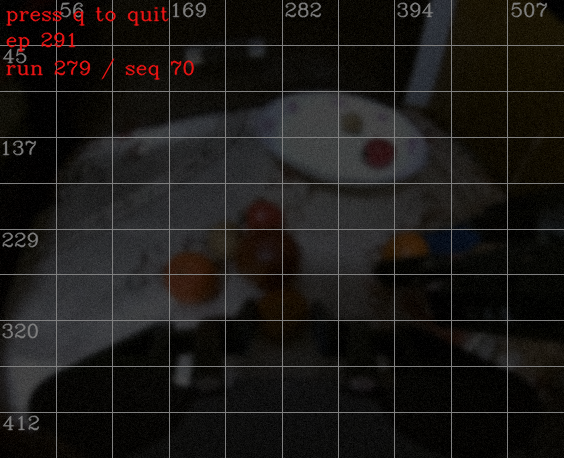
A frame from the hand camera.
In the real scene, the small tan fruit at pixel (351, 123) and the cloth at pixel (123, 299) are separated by twenty-eight centimetres, point to point.
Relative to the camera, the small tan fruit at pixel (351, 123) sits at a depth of twenty-seven centimetres.
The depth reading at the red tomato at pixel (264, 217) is nineteen centimetres.
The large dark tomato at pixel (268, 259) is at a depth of fifteen centimetres.
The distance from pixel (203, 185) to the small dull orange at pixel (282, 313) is fifteen centimetres.
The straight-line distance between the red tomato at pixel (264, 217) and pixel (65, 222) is twenty-one centimetres.
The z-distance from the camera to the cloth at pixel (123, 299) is sixteen centimetres.
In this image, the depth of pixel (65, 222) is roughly twenty centimetres.
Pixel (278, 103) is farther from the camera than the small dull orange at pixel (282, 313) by fourteen centimetres.
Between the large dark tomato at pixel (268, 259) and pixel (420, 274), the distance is nine centimetres.
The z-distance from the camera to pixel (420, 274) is thirteen centimetres.
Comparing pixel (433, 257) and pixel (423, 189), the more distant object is pixel (423, 189).
